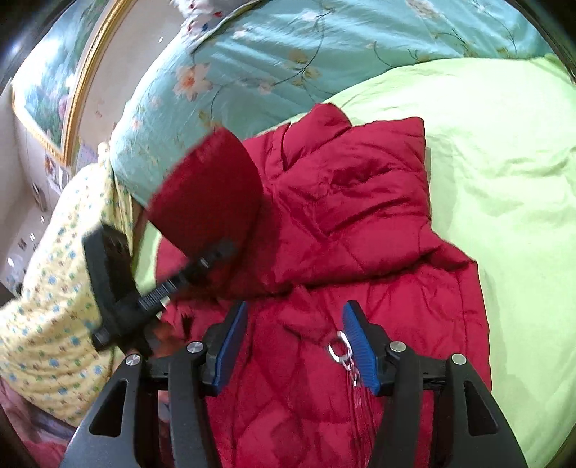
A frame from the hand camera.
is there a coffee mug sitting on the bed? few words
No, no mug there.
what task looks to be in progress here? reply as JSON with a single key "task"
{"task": "folding a jacket on a bed"}
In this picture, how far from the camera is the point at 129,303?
Roughly 136 mm from the viewpoint.
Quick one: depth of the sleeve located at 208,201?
The camera is 193 mm from the sleeve located at 208,201.
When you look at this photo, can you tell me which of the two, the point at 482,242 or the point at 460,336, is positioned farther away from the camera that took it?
Looks like the point at 482,242.
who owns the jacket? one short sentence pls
The photo doesn't show who owns it.
